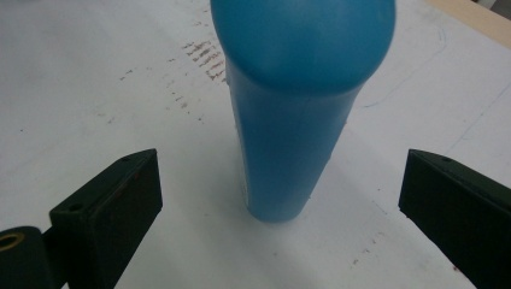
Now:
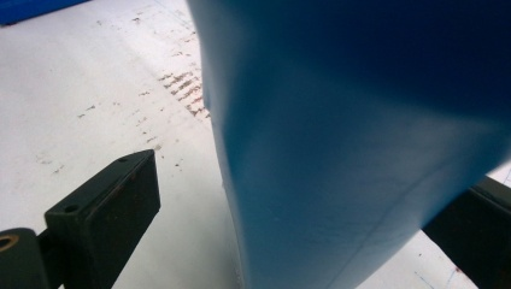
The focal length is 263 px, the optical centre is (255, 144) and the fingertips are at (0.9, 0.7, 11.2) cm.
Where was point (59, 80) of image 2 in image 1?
[100, 47]
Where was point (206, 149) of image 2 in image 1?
[223, 107]
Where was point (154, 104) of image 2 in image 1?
[180, 69]
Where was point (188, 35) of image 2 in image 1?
[205, 5]
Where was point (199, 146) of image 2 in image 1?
[217, 105]
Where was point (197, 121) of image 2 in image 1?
[214, 84]
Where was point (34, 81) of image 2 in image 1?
[80, 47]
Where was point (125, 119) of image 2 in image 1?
[157, 82]
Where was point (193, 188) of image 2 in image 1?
[212, 136]
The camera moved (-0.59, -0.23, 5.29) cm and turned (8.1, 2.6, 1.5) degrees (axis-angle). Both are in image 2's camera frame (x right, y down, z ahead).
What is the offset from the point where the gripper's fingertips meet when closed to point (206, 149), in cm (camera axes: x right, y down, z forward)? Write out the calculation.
In image 1: (223, 107)
Lens distortion: small
Without the rotation = (223, 107) rotated by (-8.1, -2.6, -1.5) degrees = (211, 145)
Shift in x = 211 - 206 = 5 px, too small to triangulate
Depth: about 19.7 cm
Right of the camera = (x - centre x) * depth / focal length = (206 - 255) * 19.7 / 263 = -3.7 cm
Down from the camera = (y - centre y) * depth / focal length = (149 - 144) * 19.7 / 263 = 0.4 cm
Offset = (right, down, depth) - fingertips = (-3.7, 0.4, 19.7) - (0.9, 0.7, 11.2) = (-4.6, -0.3, 8.5) cm
If I closed now, would that point be between the fingertips? no
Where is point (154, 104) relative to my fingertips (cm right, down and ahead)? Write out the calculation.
In image 1: (180, 69)
Lens distortion: small
Without the rotation = (180, 69) rotated by (-8.1, -2.6, -1.5) degrees = (168, 109)
Shift in x = 168 - 154 = 14 px
Pixels from centre = 168 - 255 = -87 px
Depth = (focal length * move right - pixels from centre * move ahead) / shift = (263 * (-0.59) - (-87) * 5.29) / 14 = (-155.17 - (-460.23)) / 14 = 305.06 / 14 = 21.8 cm
Right of the camera = (x - centre x) * depth / focal length = (154 - 255) * 21.8 / 263 = -8.4 cm
Down from the camera = (y - centre y) * depth / focal length = (104 - 144) * 21.8 / 263 = -3.3 cm
Offset = (right, down, depth) - fingertips = (-8.4, -3.3, 21.8) - (0.9, 0.7, 11.2) = (-9.3, -4.0, 10.6) cm
If I closed now, would that point be between the fingertips? no
